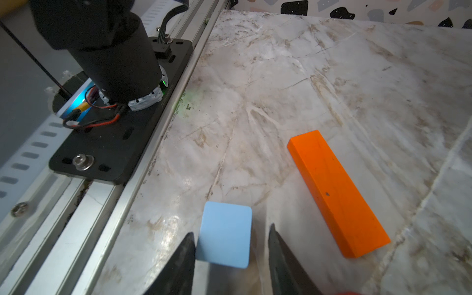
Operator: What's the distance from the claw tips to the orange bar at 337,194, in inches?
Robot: 3.3in
